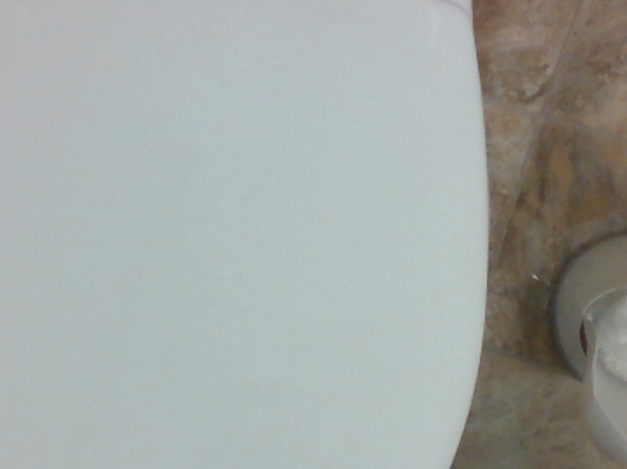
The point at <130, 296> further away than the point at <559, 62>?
no

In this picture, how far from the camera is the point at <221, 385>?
44.7 cm

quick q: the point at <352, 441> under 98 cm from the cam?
yes

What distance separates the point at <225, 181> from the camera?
46.5 cm

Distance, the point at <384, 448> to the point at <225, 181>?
13.5 cm

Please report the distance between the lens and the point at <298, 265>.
45.8 cm

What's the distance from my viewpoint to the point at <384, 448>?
44.6 cm

